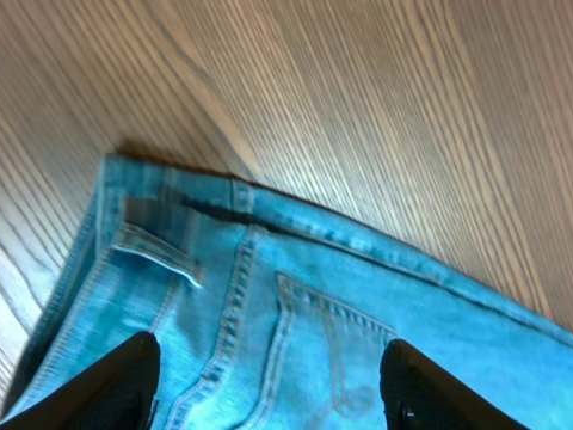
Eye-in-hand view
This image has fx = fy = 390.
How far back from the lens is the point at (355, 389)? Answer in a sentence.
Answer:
The point at (355, 389) has a depth from the camera of 30.5 cm.
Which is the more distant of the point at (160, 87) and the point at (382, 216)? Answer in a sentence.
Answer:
When the point at (160, 87) and the point at (382, 216) are compared by camera distance, the farther is the point at (382, 216).
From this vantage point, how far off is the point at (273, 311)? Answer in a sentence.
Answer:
The point at (273, 311) lies at roughly 28.0 cm from the camera.
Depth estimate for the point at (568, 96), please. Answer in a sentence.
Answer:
The depth of the point at (568, 96) is 29.3 cm.
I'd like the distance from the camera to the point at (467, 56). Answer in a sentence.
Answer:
From the lens, the point at (467, 56) is about 27.3 cm away.
